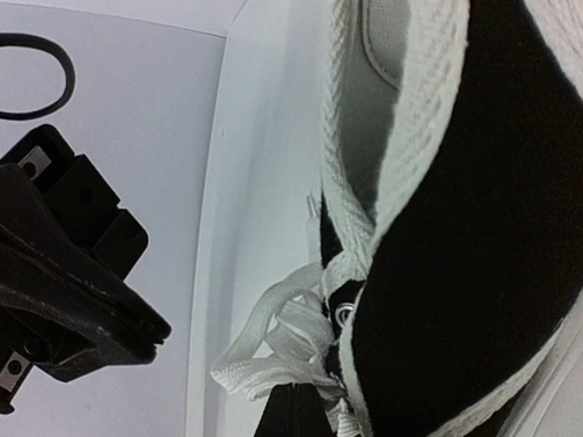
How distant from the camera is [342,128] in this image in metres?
0.081

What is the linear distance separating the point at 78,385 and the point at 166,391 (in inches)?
5.75

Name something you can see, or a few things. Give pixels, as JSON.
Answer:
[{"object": "lace knot", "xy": [283, 342]}]

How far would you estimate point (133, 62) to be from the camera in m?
0.574

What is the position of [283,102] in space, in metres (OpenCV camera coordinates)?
(-0.007, -0.094, 0.313)

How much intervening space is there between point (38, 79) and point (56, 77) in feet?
0.096

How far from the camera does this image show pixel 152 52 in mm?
586

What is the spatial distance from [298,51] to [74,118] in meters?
0.418

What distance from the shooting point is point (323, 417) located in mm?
77

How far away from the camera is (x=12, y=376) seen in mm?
119

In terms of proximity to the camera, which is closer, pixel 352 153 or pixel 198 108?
pixel 352 153

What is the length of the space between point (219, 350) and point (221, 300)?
0.057m

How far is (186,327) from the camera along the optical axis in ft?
1.998

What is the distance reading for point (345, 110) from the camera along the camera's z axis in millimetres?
80

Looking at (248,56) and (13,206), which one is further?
(248,56)

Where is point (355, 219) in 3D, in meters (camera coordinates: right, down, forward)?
(0.014, 0.000, 0.084)

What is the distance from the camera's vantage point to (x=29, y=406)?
50.0cm

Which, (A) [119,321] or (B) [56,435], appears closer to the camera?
(A) [119,321]
